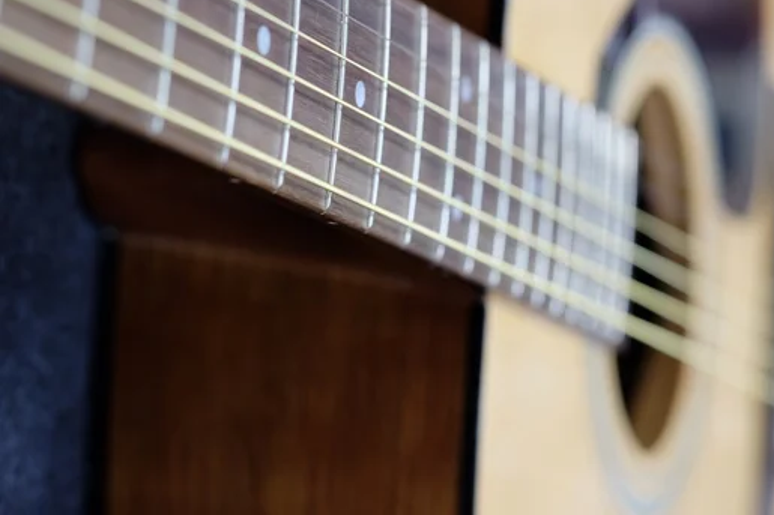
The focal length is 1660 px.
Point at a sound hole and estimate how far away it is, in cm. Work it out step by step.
Pixel: (669, 207)
Opposite edges: (645, 448), (663, 93)
Size in pixels = √((663 − 645)² + (448 − 93)²) = 355 px
Real size ≈ 10.4 cm
Depth = focal length × real size / size in pixels = 1660 × 10.4 / 355 = 48.6 cm
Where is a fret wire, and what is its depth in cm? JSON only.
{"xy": [293, 57], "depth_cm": 30.0}
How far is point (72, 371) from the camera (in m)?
0.402
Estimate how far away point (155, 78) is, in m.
0.275
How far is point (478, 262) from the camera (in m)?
0.362
